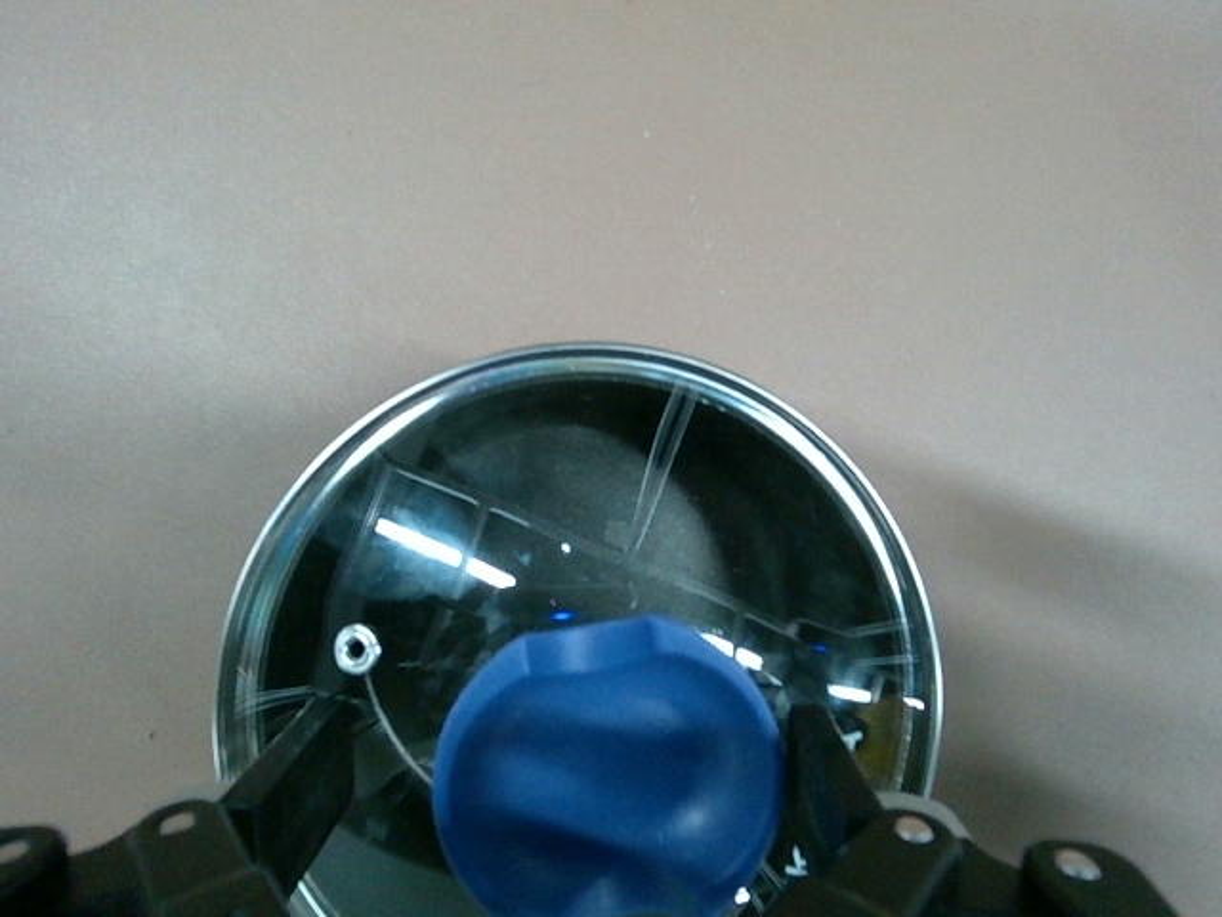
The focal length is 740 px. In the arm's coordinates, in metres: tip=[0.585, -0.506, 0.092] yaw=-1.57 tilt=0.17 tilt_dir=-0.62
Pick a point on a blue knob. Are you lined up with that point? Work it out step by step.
Blue knob: at (608, 767)
Spot straight below the gripper: (570, 746)
Error right in the picture ≈ 0.006 m
Error up in the picture ≈ 0.007 m (measured in the arm's xy plane; from this camera angle, the point appears below the landing spot)
Picture right, in the arm's axes = (cos(yaw), sin(yaw)) = (cos(-1.57), sin(-1.57)) = (0.001, -1.000)
Picture up, in the arm's axes = (-sin(yaw), cos(yaw)) = (1.000, 0.001)
Move = error right × picture right + error up × picture up = 0.006 × (0.001, -1.000) + 0.007 × (1.000, 0.001) = (0.007, -0.006) m
New position = tip + move = (0.585, -0.506) + (0.007, -0.006) = (0.592, -0.512) m
Distance to move = √(0.007² + (-0.006)²) = 0.009 m
Lined up (within 0.02 m)? 0.009 < 0.02, so yes
